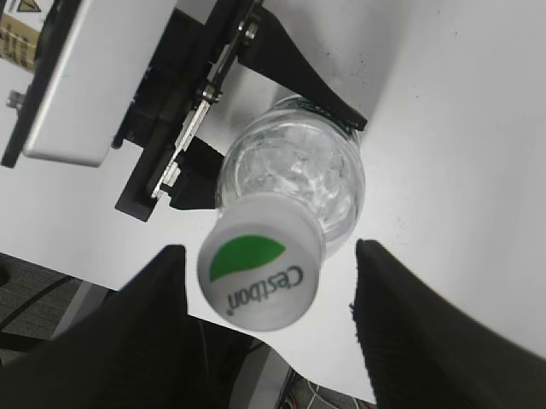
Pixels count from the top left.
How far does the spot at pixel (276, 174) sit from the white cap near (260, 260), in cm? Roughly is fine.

5 centimeters

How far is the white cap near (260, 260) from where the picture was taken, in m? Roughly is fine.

0.10 meters

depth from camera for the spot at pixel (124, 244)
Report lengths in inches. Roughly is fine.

13 inches

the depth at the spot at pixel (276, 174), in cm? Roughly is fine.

14 centimeters

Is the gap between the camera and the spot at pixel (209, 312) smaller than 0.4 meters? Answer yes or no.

yes

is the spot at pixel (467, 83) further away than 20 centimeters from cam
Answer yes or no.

yes

